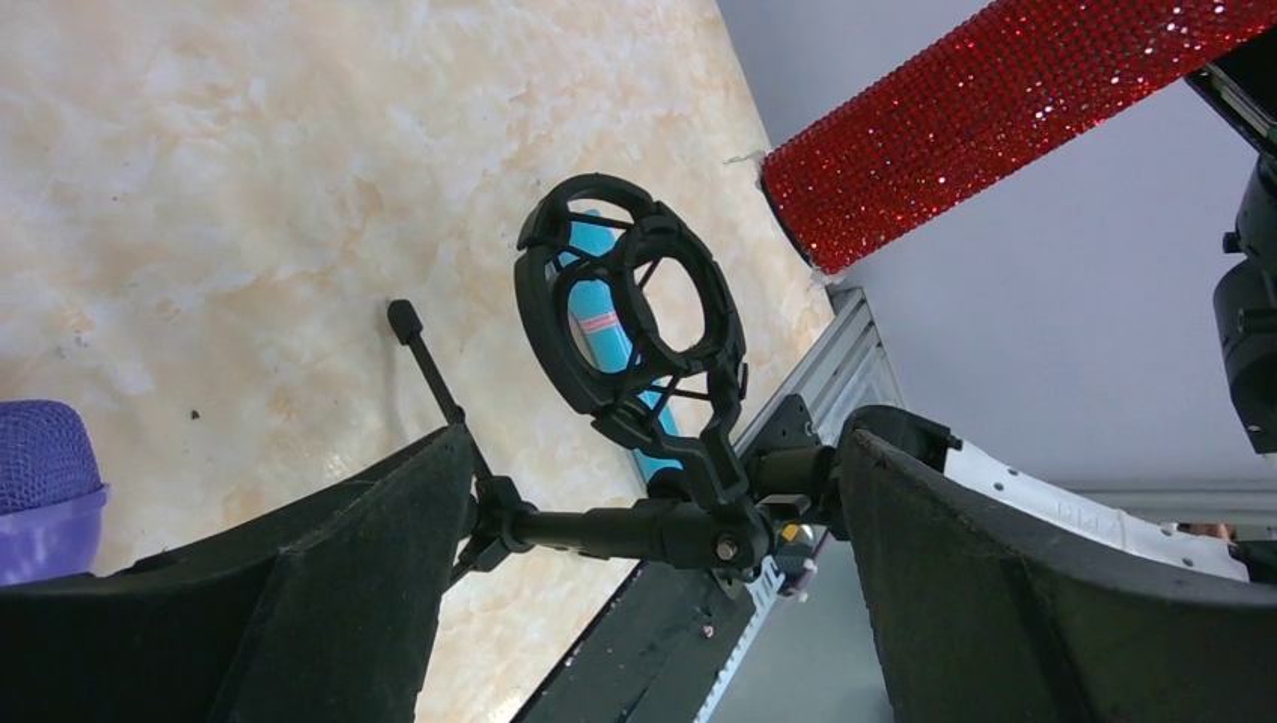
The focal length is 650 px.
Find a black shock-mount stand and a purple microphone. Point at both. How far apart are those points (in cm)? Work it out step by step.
Black shock-mount stand: at (711, 515), depth ≈ 21.5 cm
Purple microphone: at (50, 482), depth ≈ 18.8 cm
Difference in the image plane ≈ 19.6 cm
Depth difference = 21.5 − 18.8 = 2.7 cm
Straight-line distance = √(difference in the image plane² + depth difference²) = √(19.6² + 2.7²) = 19.8 cm
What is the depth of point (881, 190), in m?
0.16
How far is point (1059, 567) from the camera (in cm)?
7.3
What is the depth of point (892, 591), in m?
0.12
